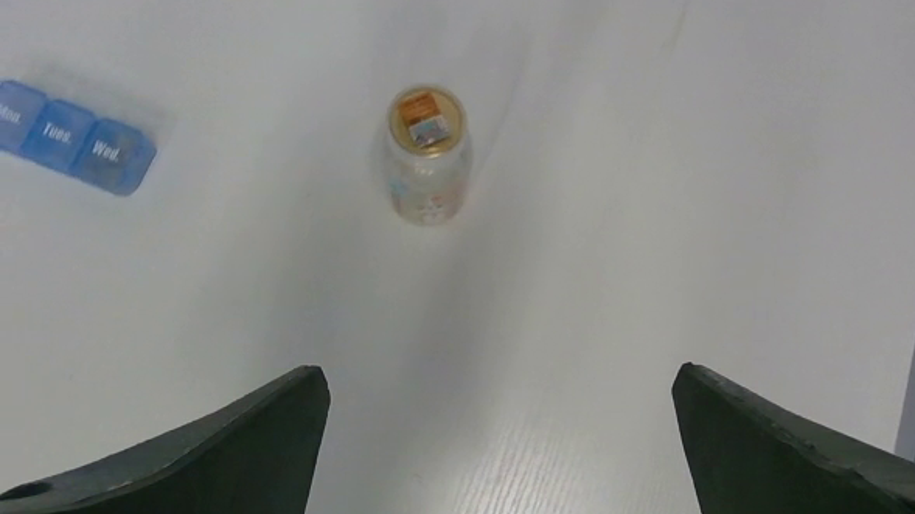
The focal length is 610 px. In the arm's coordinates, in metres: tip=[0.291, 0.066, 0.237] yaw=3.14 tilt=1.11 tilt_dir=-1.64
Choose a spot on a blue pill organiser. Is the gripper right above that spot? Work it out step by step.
Blue pill organiser: at (56, 134)
Where the gripper would land: (459, 417)
Error right in the picture ≈ -0.230 m
Error up in the picture ≈ 0.157 m
Picture right, in the arm's axes = (cos(yaw), sin(yaw)) = (cos(3.14), sin(3.14)) = (-1.000, 0.002)
Picture up, in the arm's axes = (-sin(yaw), cos(yaw)) = (-0.002, -1.000)
Move = error right × picture right + error up × picture up = -0.230 × (-1.000, 0.002) + 0.157 × (-0.002, -1.000) = (0.230, -0.157) m
Target = tip + move = (0.291, 0.066) + (0.230, -0.157) = (0.521, -0.091) m
Length of the move = √(0.230² + (-0.157)²) = 0.278 m
Lined up (within 0.02 m)? 0.278 ≥ 0.02, so no
